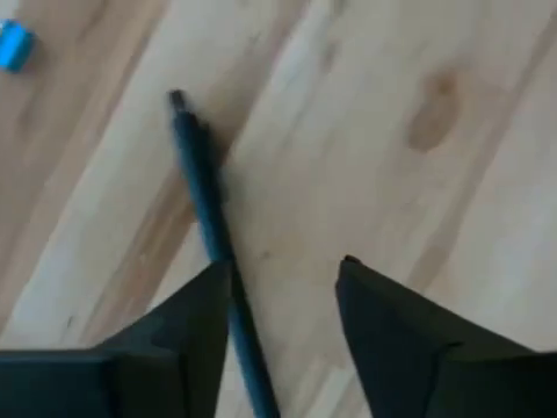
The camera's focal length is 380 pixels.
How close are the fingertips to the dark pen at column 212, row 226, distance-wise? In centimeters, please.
4.0 cm
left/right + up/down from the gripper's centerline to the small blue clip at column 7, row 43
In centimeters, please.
Left 9.2 cm, then up 6.6 cm
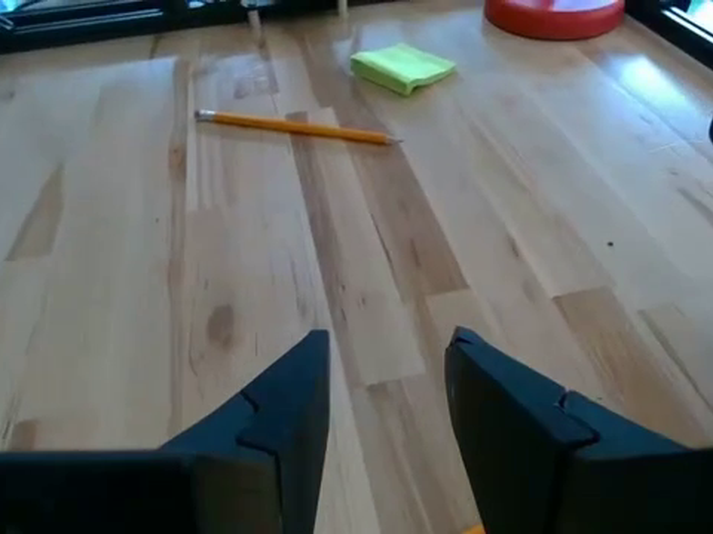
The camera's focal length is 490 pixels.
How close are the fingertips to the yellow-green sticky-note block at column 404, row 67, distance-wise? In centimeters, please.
41.3 cm
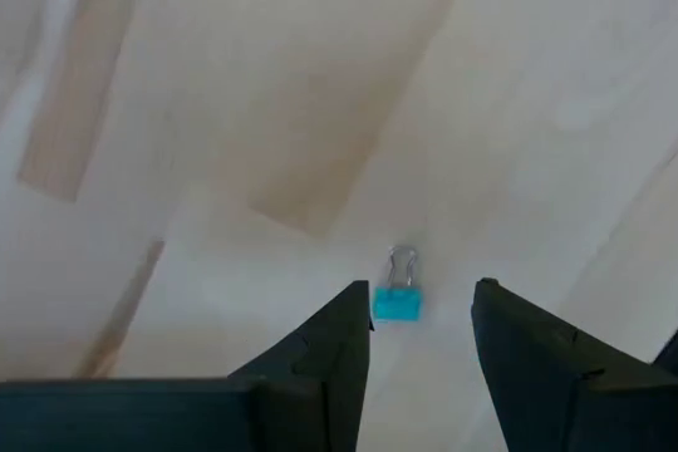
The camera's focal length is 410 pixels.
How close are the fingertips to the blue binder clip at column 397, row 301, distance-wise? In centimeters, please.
3.1 cm
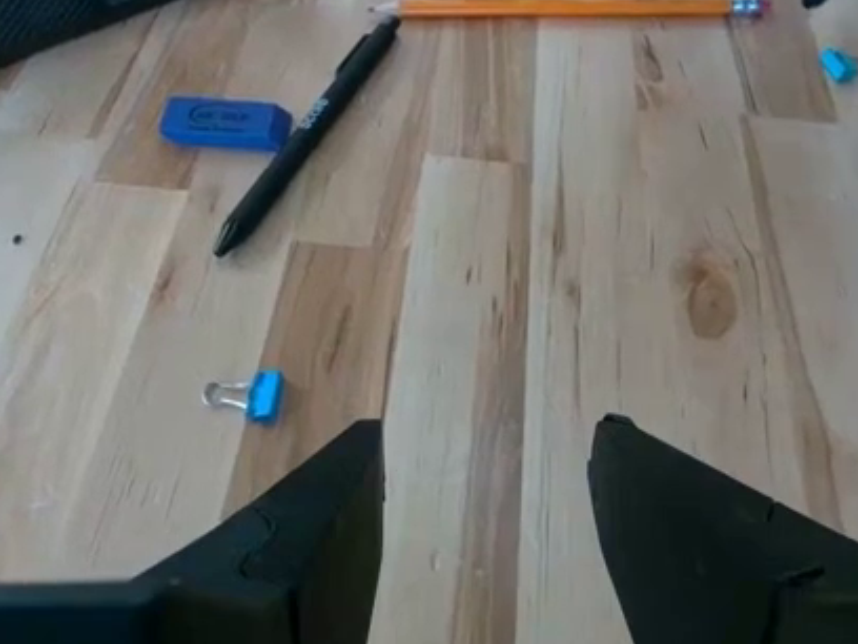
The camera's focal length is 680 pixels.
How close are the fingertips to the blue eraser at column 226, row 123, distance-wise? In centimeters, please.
20.7 cm
